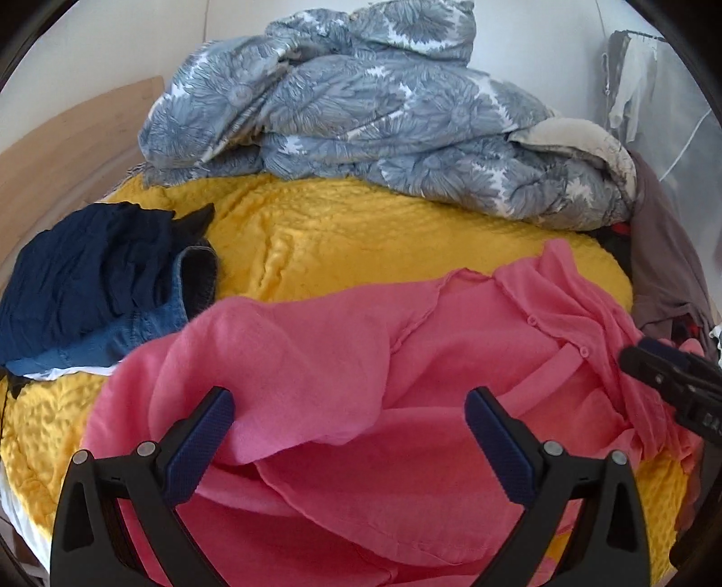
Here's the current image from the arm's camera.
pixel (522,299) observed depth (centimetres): 25.3
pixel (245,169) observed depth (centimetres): 49.8
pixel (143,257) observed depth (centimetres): 20.3
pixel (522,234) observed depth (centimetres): 39.5
